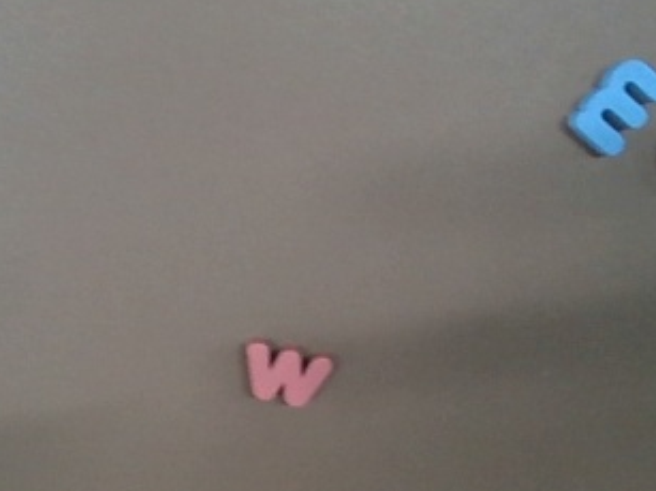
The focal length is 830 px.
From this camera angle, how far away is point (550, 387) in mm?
377

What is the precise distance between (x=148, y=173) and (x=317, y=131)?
0.071 m

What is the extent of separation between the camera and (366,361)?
0.362m

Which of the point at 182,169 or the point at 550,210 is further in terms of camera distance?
the point at 550,210

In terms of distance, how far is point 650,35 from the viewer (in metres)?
0.355

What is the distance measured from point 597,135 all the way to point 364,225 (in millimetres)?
101

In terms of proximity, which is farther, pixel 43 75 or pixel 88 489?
pixel 88 489

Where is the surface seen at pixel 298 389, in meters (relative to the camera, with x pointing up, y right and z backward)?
(-0.061, -0.013, -0.353)

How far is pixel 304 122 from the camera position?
0.339m

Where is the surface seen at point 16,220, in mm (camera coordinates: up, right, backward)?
(10, -128, -328)

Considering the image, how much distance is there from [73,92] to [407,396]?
0.191 meters

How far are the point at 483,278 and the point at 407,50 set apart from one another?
10.2 centimetres

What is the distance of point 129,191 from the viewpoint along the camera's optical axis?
333 mm

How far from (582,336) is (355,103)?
0.470 feet

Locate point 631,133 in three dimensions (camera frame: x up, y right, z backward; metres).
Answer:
(0.047, 0.125, -0.361)

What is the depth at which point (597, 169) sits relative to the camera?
36.2 cm

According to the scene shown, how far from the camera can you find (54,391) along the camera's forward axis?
13.52 inches

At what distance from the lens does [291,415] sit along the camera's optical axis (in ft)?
1.186

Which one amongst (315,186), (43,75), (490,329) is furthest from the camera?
(490,329)

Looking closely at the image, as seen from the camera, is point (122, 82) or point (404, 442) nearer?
point (122, 82)

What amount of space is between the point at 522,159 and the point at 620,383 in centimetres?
11.2

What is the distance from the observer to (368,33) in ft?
1.104

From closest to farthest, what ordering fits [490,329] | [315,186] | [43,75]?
1. [43,75]
2. [315,186]
3. [490,329]
